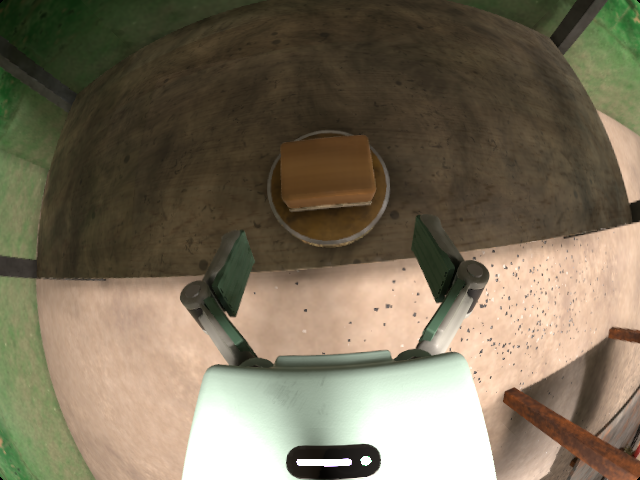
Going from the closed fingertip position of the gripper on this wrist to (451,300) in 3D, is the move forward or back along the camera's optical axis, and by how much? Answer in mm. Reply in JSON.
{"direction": "back", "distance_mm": 58}

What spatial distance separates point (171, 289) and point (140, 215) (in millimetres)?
306

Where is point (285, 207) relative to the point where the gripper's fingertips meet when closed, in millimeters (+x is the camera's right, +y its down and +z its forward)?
(-36, -27, 68)

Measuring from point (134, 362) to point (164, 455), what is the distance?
0.34 m

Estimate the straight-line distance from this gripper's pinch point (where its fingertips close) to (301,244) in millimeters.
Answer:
90

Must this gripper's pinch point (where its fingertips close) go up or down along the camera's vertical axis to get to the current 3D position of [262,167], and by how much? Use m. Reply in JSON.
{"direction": "up", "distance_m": 0.075}

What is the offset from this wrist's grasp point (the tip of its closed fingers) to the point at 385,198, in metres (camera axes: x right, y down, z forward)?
(0.051, -0.035, 0.064)

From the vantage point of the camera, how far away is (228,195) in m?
0.24

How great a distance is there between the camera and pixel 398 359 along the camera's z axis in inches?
2.48

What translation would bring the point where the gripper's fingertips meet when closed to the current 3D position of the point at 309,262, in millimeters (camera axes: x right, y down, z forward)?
(-16, 22, 84)

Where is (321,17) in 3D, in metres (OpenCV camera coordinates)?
(0.002, -0.361, 0.270)

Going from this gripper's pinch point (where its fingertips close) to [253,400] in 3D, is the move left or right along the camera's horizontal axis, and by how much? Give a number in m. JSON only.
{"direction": "left", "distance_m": 0.022}

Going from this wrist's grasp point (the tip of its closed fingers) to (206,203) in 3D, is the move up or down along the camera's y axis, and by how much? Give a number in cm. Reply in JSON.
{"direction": "up", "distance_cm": 3.9}

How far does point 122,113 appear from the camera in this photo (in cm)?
27.9

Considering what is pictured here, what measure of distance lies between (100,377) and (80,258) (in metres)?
0.60

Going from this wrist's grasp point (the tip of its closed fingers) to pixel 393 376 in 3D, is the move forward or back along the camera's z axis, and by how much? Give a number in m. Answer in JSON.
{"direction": "back", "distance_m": 0.089}

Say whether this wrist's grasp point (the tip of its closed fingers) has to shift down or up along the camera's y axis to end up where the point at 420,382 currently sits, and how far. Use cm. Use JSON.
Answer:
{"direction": "down", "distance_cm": 3.4}

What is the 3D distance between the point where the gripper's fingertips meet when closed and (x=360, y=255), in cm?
8.9

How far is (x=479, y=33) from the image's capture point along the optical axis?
0.25 metres

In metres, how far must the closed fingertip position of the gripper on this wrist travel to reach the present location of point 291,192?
0.05
